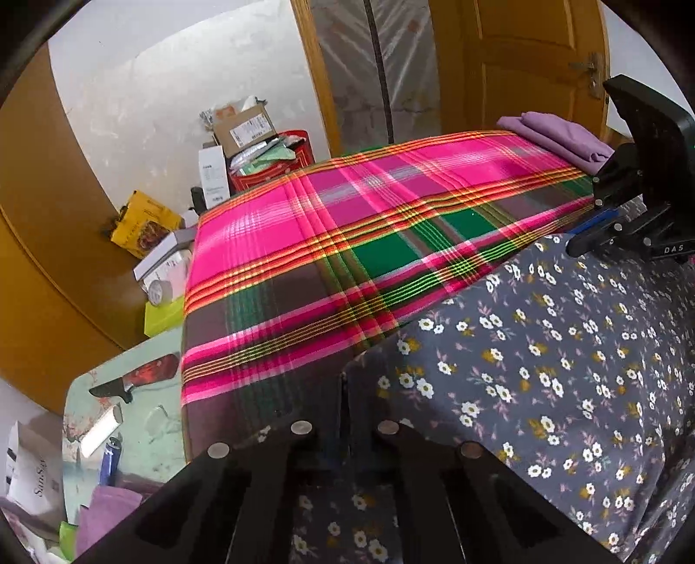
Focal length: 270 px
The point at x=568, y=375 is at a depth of 10.1 cm.
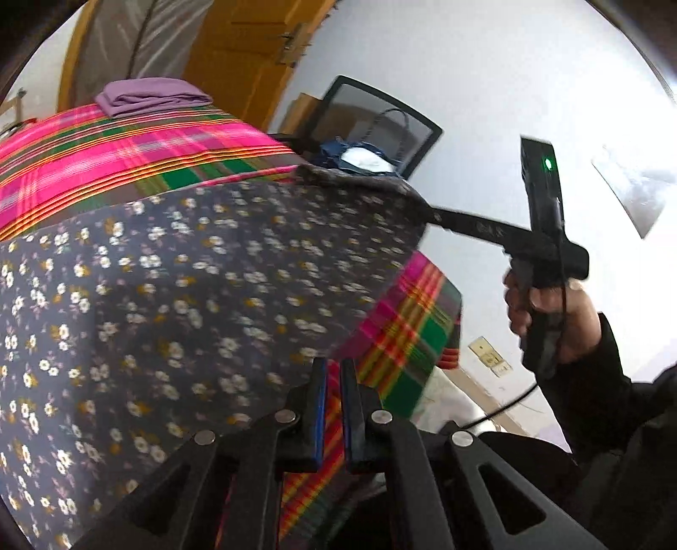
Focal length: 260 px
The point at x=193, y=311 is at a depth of 13.0 cm.
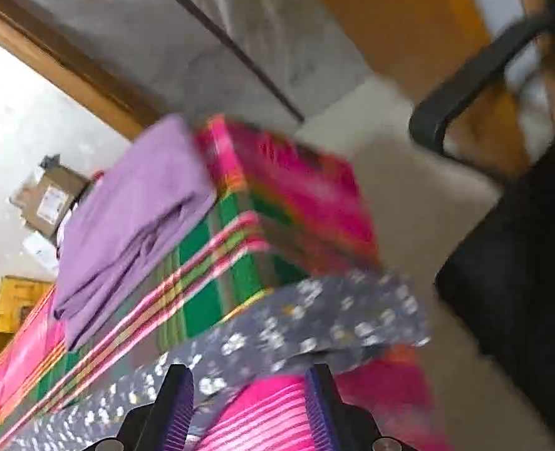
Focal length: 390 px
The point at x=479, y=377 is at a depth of 70.1 cm.
